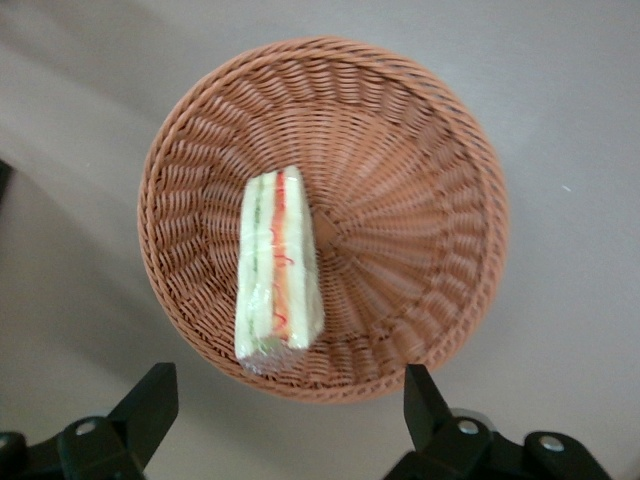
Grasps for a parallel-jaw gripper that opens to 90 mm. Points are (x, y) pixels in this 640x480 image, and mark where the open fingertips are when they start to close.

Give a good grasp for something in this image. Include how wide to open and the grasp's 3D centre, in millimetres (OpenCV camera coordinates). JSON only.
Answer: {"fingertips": [[227, 272], [318, 257]], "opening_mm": 71, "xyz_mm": [-37, 15, 284]}

